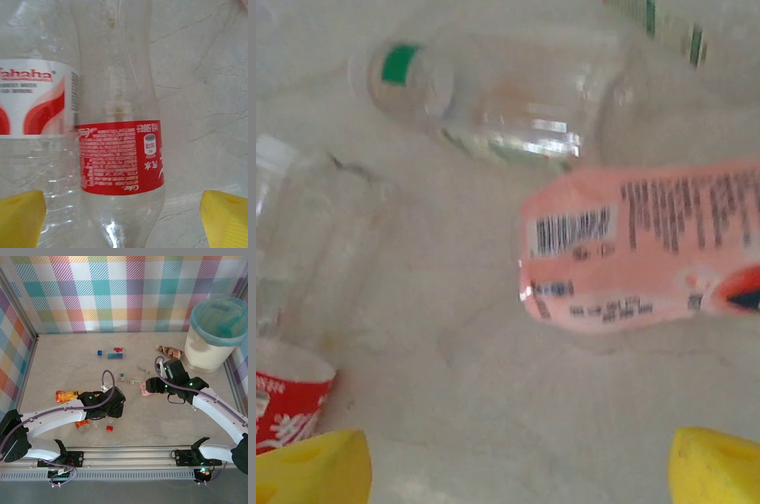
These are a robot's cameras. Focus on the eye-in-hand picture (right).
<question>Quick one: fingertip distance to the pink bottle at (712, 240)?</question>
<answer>The gap is 4.5 in.</answer>
